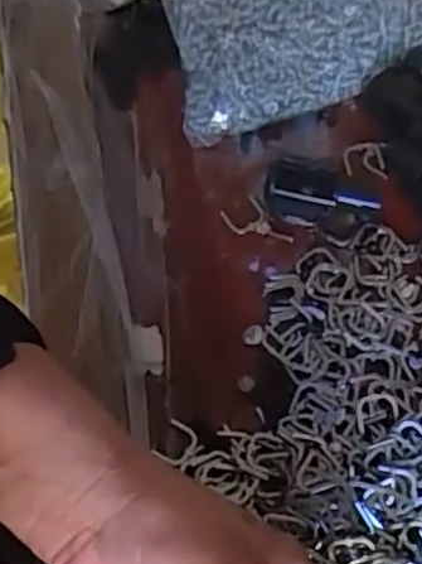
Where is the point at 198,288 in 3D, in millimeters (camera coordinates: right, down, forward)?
(-6, 4, 350)

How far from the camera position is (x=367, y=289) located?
33.9 cm

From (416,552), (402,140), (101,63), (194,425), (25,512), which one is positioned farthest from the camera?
(101,63)

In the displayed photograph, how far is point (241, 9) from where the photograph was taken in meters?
0.395

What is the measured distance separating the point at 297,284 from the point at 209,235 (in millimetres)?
52

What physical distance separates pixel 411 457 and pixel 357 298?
3.09 inches

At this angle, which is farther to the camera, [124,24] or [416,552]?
[124,24]

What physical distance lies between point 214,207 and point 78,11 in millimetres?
140

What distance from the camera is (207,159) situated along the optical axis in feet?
1.272

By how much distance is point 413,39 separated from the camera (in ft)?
1.292

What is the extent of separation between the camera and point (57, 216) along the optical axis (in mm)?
351

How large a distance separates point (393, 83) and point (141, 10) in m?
0.154

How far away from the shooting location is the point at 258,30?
15.33 inches

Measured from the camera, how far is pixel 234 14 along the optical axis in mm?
394

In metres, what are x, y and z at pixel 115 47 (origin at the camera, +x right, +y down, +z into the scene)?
(-0.052, -0.127, 0.431)

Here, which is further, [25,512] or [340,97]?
[340,97]

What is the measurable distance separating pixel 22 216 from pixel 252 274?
4.34 inches

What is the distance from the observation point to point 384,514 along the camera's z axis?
0.276m

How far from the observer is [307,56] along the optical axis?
0.385 metres

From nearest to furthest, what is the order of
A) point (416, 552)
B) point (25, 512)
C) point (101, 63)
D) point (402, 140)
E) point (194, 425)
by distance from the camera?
1. point (25, 512)
2. point (416, 552)
3. point (194, 425)
4. point (402, 140)
5. point (101, 63)

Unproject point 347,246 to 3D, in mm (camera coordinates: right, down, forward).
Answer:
(65, -16, 353)

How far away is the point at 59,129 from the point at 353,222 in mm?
151

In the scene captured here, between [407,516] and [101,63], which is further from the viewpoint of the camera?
[101,63]
